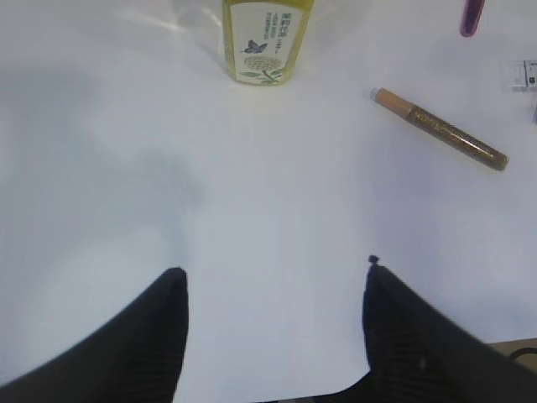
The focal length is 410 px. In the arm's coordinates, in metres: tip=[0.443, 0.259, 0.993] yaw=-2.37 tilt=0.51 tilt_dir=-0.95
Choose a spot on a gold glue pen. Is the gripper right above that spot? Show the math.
Gold glue pen: at (440, 128)
Going straight down, the gripper lands at: (249, 262)
Gap right in the image ≈ 0.165 m
Gap up in the image ≈ 0.118 m
Image right, in the arm's axes = (cos(yaw), sin(yaw)) = (cos(-2.37), sin(-2.37)) = (-0.717, -0.697)
Image up, in the arm's axes = (-sin(yaw), cos(yaw)) = (0.697, -0.717)
Move = gap right × image right + gap up × image up = 0.165 × (-0.717, -0.697) + 0.118 × (0.697, -0.717) = (-0.036, -0.200) m
Goal = tip + move = (0.443, 0.259) + (-0.036, -0.200) = (0.407, 0.059) m
Distance to move = √((-0.036)² + (-0.200)²) = 0.203 m
Lined up (within 0.02 m)? 0.203 ≥ 0.02, so no
